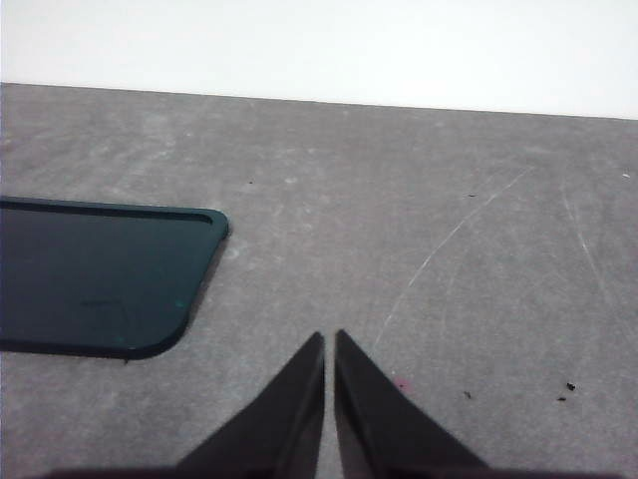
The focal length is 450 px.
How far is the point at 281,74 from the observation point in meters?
0.66

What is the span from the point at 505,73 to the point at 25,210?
2.009ft

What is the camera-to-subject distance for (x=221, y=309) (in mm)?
299

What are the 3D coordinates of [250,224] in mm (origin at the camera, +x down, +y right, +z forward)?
(-12, -66, 390)

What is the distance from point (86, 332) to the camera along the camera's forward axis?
0.891 feet

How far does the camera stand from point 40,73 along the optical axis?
68.4cm

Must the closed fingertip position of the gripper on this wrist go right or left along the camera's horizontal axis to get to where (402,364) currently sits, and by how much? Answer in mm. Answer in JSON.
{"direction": "right", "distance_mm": 43}

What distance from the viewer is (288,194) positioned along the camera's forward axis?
0.44m

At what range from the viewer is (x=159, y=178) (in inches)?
17.85

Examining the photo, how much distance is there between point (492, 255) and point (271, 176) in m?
0.23

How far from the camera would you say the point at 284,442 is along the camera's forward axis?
0.07 m

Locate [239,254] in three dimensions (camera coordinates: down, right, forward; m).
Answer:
(0.013, -0.068, 0.351)

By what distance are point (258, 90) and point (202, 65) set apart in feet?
0.28

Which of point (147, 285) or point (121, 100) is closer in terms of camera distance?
point (147, 285)

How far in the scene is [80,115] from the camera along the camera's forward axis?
595 millimetres

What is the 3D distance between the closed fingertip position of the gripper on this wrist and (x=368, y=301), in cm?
19.1

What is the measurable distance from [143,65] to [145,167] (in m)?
0.28

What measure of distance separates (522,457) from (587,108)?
605 mm

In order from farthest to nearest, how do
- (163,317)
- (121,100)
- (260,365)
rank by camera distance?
(121,100) → (163,317) → (260,365)

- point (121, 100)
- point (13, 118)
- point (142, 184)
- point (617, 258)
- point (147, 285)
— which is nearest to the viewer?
point (147, 285)

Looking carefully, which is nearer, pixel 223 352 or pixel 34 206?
pixel 223 352

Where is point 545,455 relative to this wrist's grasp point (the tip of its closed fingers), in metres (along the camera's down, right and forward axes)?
(0.077, 0.106, 0.098)

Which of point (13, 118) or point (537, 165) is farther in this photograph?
point (13, 118)

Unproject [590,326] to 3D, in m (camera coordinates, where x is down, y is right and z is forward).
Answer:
(0.059, 0.175, 0.300)

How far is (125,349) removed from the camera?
0.26m

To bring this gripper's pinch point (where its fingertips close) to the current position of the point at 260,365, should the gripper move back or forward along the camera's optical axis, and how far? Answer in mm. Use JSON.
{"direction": "forward", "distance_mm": 138}

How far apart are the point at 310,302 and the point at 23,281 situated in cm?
19.7
